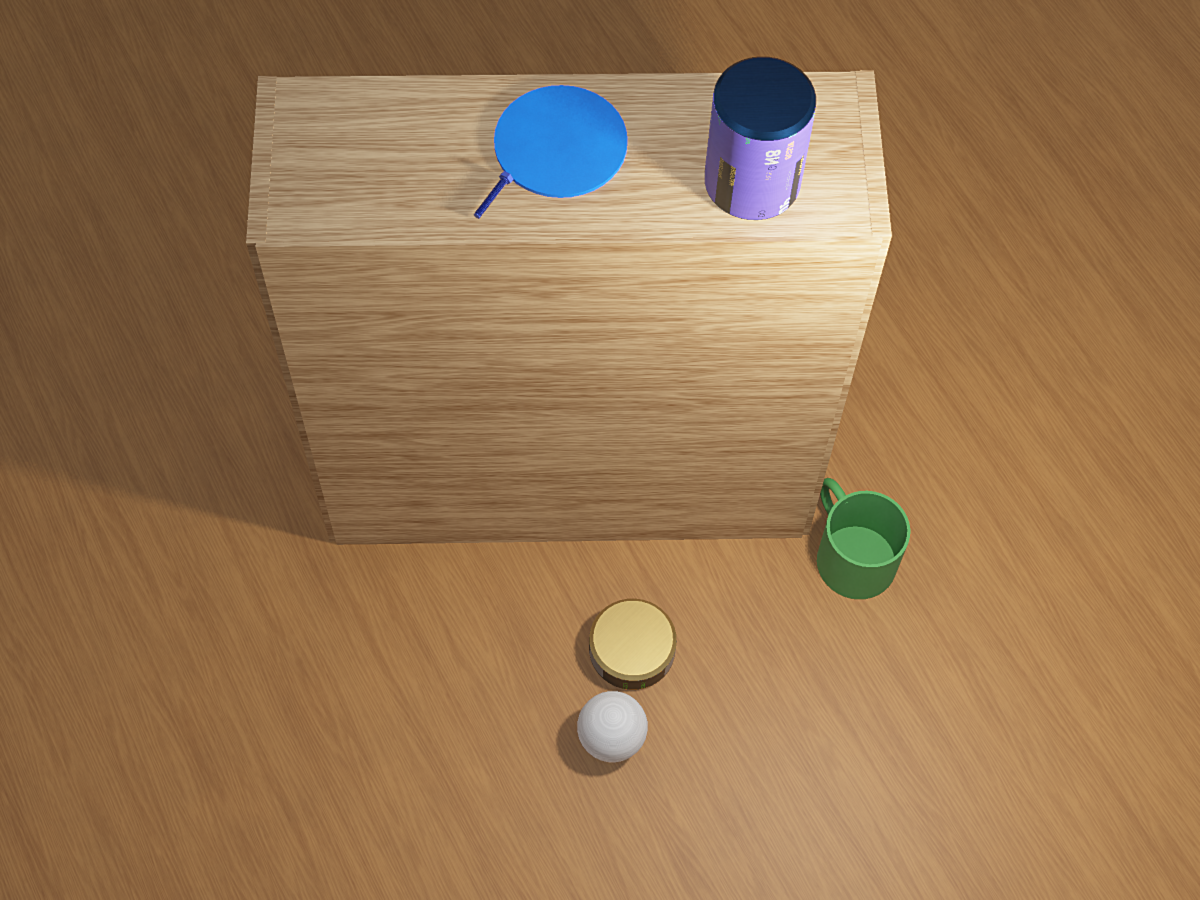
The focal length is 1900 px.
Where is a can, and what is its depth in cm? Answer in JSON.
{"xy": [632, 644], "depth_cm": 183.5}
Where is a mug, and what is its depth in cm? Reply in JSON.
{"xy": [861, 541], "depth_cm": 192.1}
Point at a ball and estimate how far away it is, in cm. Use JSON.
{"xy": [612, 726], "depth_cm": 176.6}
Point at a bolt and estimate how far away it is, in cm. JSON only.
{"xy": [493, 193], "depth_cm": 143.5}
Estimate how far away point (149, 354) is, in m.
2.01
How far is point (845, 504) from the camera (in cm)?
186.9
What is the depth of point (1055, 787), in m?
1.81
